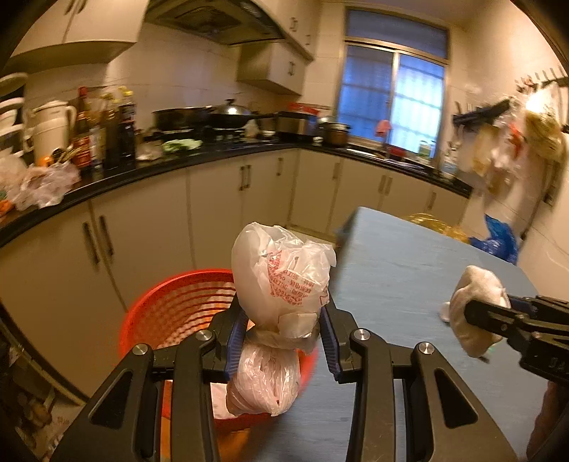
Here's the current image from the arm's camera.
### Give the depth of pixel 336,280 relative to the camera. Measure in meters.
0.31

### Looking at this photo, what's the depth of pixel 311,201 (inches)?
71

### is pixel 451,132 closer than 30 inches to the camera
no

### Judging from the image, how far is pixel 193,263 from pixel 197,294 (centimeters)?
70

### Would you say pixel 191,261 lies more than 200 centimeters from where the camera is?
no

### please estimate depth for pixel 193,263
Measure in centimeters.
92

